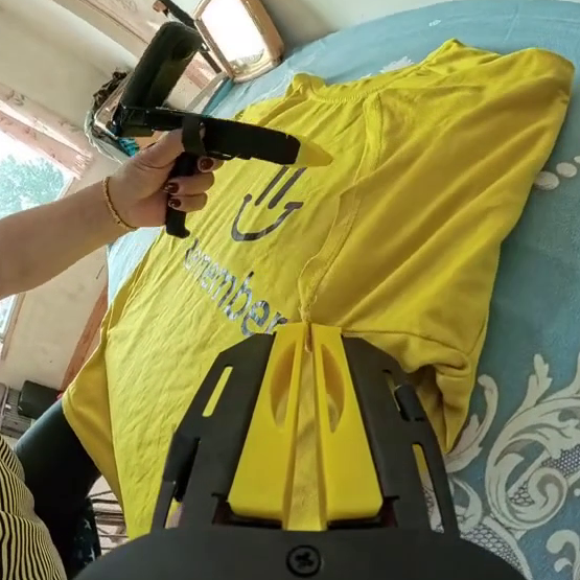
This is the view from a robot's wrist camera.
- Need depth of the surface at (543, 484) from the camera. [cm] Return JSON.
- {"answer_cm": 8.9}
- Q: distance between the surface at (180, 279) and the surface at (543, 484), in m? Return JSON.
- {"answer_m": 0.517}
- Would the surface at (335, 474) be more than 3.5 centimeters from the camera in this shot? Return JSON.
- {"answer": true}
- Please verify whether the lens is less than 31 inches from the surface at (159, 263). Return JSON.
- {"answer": true}
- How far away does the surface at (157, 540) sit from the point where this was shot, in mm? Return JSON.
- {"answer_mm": 39}
